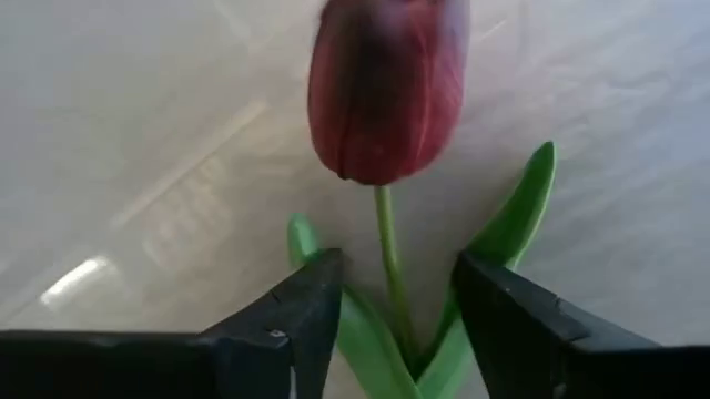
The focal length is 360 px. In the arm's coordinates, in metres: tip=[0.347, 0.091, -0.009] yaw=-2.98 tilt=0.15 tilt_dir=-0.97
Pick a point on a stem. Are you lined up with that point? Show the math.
Stem: at (385, 237)
Spot straight below the gripper: (391, 265)
Gap right in the picture ≈ -0.001 m
Gap up in the picture ≈ 0.010 m
Picture right, in the arm's axes = (cos(yaw), sin(yaw)) = (cos(-2.98), sin(-2.98)) = (-0.987, -0.161)
Picture up, in the arm's axes = (-sin(yaw), cos(yaw)) = (0.161, -0.987)
Move = gap right × picture right + gap up × picture up = -0.001 × (-0.987, -0.161) + 0.010 × (0.161, -0.987) = (0.003, -0.010) m
New position = tip + move = (0.347, 0.091) + (0.003, -0.010) = (0.350, 0.081) m
Distance to move = √(0.003² + (-0.010)²) = 0.010 m
Lined up (within 0.02 m)? 0.010 < 0.02, so yes
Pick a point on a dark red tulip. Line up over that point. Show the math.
Dark red tulip: at (388, 89)
Spot straight below the gripper: (391, 265)
Gap right in the picture ≈ -0.002 m
Gap up in the picture ≈ 0.051 m
Picture right, in the arm's axes = (cos(yaw), sin(yaw)) = (cos(-2.98), sin(-2.98)) = (-0.987, -0.161)
Picture up, in the arm's axes = (-sin(yaw), cos(yaw)) = (0.161, -0.987)
Move = gap right × picture right + gap up × picture up = -0.002 × (-0.987, -0.161) + 0.051 × (0.161, -0.987) = (0.010, -0.050) m
New position = tip + move = (0.347, 0.091) + (0.010, -0.050) = (0.357, 0.041) m
Distance to move = √(0.010² + (-0.050)²) = 0.051 m
Lined up already (within 0.02 m)? 0.051 ≥ 0.02, so no
